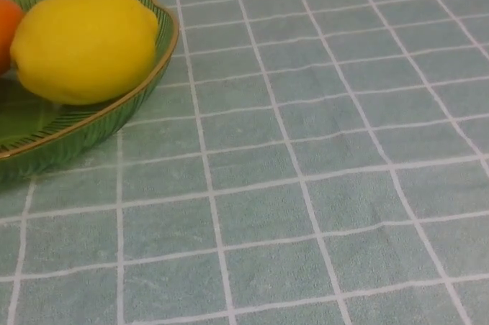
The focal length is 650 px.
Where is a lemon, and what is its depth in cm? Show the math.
Location: (84, 40)
Edges: (15, 67), (157, 22)
Size in the image = sqrt((157 - 15)^2 + (67 - 22)^2) = 149 px
True size ≈ 8.9 cm
Distance from the camera = focal length * true size / size in the image = 650 * 8.9 / 149 = 38.8 cm
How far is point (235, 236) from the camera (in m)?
0.316
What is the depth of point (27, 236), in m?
0.330
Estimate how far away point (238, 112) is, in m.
0.394
